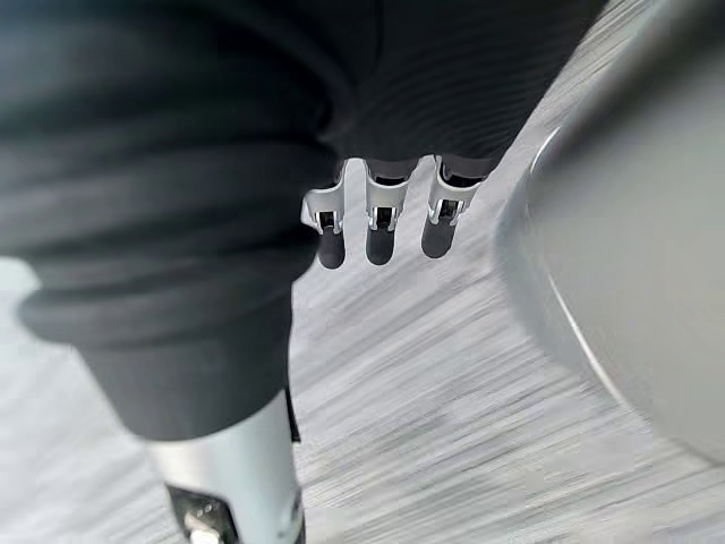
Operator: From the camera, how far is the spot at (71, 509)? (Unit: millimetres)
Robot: Roughly 1066 millimetres from the viewpoint.
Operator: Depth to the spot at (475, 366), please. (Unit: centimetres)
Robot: The camera is 54.7 centimetres from the spot at (475, 366).
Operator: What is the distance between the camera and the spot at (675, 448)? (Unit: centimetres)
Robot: Its depth is about 43.2 centimetres.
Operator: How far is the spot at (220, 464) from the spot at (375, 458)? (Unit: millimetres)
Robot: They're about 624 millimetres apart.
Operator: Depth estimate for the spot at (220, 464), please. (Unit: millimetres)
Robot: I'd estimate 64 millimetres.
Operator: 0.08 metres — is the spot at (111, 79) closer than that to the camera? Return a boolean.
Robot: True
